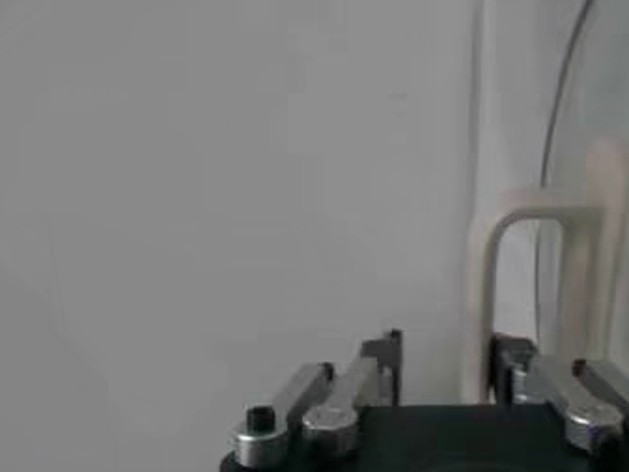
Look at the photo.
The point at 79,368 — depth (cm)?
65.7
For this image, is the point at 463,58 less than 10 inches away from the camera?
No
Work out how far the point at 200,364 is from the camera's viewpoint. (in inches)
25.4
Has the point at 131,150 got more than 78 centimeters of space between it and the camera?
No
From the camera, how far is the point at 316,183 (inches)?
22.9
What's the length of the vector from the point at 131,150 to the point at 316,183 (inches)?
6.7
